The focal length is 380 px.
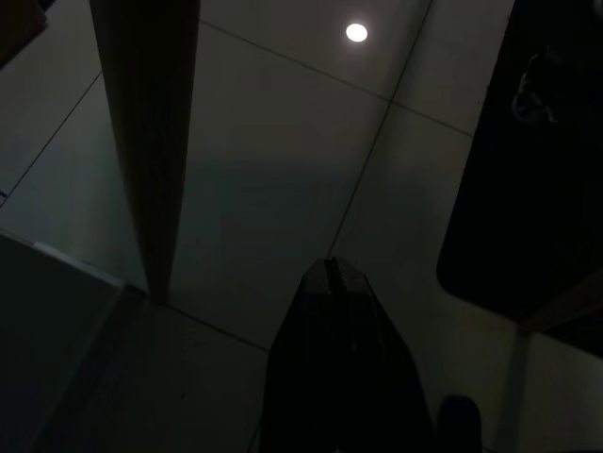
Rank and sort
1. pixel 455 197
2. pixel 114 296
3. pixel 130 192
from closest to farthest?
pixel 130 192 → pixel 114 296 → pixel 455 197

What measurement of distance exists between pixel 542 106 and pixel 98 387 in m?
1.03

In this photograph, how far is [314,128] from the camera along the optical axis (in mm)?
815

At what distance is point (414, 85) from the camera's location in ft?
2.88

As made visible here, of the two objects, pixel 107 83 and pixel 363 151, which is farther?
pixel 363 151

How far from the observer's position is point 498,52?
93.6 cm

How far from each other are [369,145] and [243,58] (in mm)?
350

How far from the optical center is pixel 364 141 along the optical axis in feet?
2.69

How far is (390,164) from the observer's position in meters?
0.81

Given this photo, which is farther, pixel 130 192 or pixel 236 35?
pixel 236 35

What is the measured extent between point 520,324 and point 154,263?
2.235ft

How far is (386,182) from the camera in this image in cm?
79.4

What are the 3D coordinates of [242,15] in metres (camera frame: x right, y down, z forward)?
(-0.141, -0.503, 0.889)

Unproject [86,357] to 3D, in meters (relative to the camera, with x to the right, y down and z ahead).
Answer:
(-0.302, 0.181, 0.525)

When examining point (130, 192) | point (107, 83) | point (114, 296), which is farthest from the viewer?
point (114, 296)

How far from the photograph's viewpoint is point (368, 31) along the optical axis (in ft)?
3.00

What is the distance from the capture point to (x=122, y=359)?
61.6cm

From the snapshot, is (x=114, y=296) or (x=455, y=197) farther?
(x=455, y=197)

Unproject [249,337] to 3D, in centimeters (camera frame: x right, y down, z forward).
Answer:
(-9.2, 19.0, 66.0)

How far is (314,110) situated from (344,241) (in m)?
0.30

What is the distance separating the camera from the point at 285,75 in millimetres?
854

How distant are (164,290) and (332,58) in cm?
64.2

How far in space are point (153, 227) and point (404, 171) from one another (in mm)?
586
